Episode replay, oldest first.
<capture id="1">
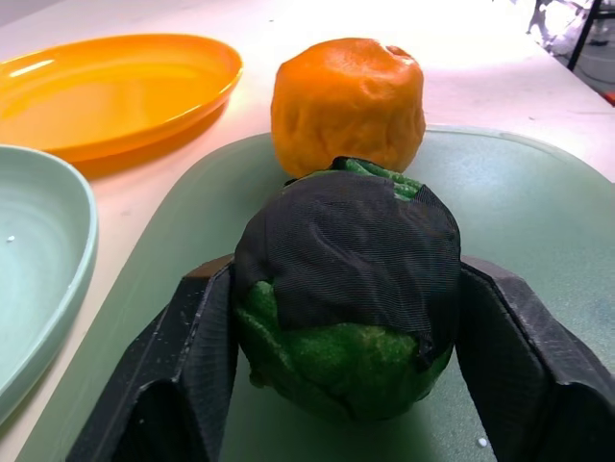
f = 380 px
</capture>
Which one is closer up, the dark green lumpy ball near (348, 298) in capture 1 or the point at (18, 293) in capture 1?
the dark green lumpy ball near (348, 298) in capture 1
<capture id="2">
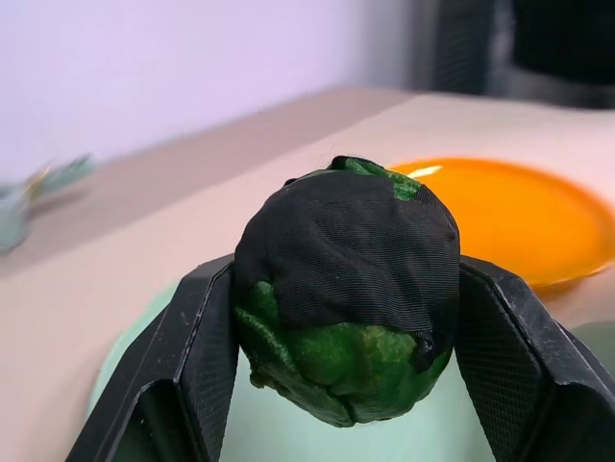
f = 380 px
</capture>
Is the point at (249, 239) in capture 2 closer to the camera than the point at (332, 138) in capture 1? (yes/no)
yes
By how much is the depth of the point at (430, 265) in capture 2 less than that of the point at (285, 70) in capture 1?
77 mm
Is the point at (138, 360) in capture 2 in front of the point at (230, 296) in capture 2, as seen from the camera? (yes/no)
yes
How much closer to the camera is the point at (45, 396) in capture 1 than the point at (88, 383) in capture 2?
82 mm
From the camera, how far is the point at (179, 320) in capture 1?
around 70 mm
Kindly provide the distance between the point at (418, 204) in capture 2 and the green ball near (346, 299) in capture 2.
around 26 mm
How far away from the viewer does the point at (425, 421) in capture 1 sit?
around 93 mm
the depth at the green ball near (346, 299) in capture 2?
around 69 mm
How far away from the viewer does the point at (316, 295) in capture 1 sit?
around 70 mm
